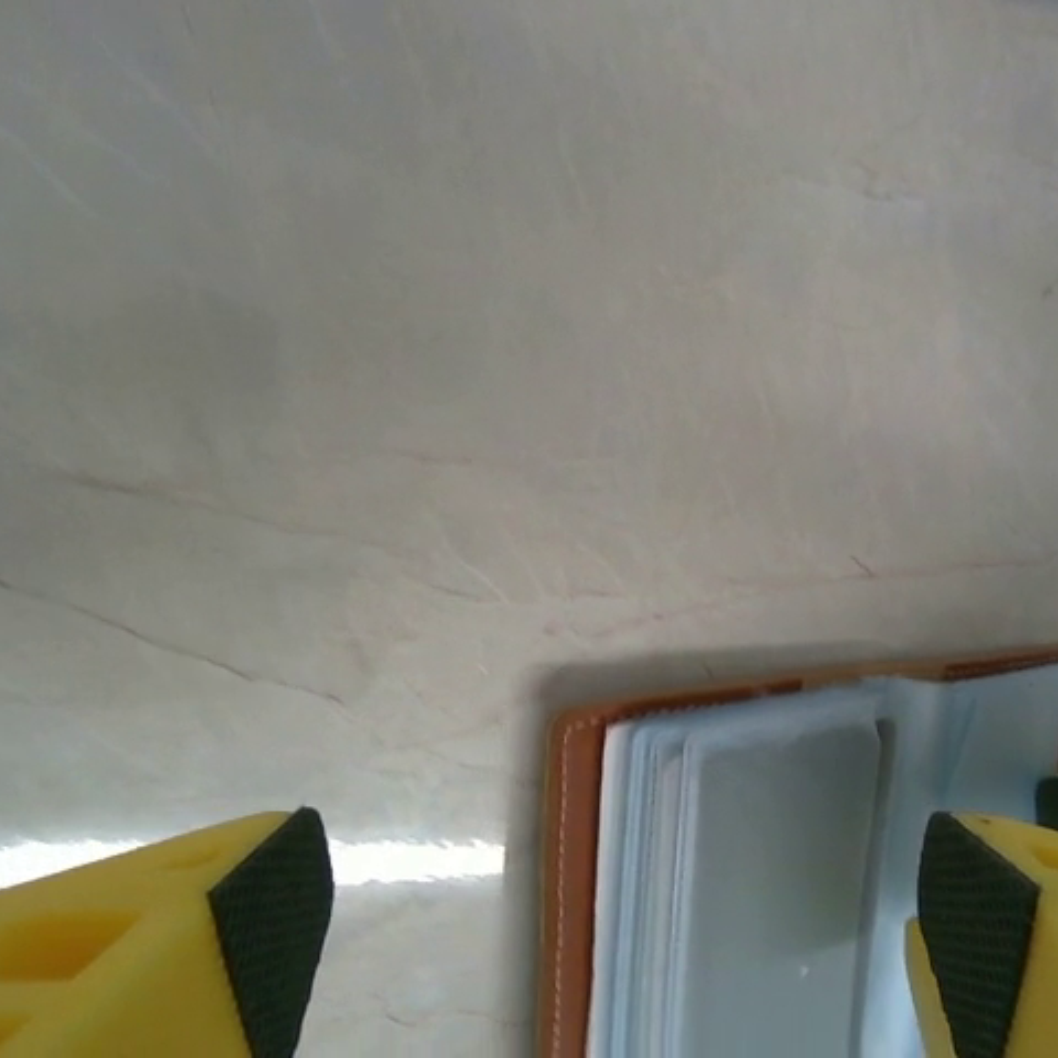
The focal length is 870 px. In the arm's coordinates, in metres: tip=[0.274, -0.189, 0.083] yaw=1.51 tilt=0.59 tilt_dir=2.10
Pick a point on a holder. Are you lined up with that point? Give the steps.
Holder: pixel (569, 884)
Spot straight below the gripper: (436, 689)
Error right in the image ~ 0.020 m
Error up in the image ~ -0.038 m
Image right, in the arm's axes = (cos(yaw), sin(yaw)) = (cos(1.51), sin(1.51)) = (0.061, 0.998)
Image up, in the arm's axes = (-sin(yaw), cos(yaw)) = (-0.998, 0.061)
Move = error right * image right + error up * image up = 0.020 * (0.061, 0.998) + (-0.038) * (-0.998, 0.061) = (0.039, 0.018) m
Target = tip + move = (0.274, -0.189) + (0.039, 0.018) = (0.313, -0.171) m
Length of the move = sqrt(0.039**2 + 0.018**2) = 0.043 m
Lined up (within 0.02 m)? 0.043 >= 0.02, so no
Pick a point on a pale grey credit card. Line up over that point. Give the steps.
Pale grey credit card: pixel (774, 884)
Spot straight below the gripper: (436, 689)
Error right in the image ~ 0.064 m
Error up in the image ~ -0.047 m
Image right, in the arm's axes = (cos(yaw), sin(yaw)) = (cos(1.51), sin(1.51)) = (0.061, 0.998)
Image up, in the arm's axes = (-sin(yaw), cos(yaw)) = (-0.998, 0.061)
Move = error right * image right + error up * image up = 0.064 * (0.061, 0.998) + (-0.047) * (-0.998, 0.061) = (0.051, 0.061) m
Target = tip + move = (0.274, -0.189) + (0.051, 0.061) = (0.325, -0.128) m
Length of the move = sqrt(0.051**2 + 0.061**2) = 0.080 m
Lined up before the move (within 0.02 m)? 0.080 >= 0.02, so no
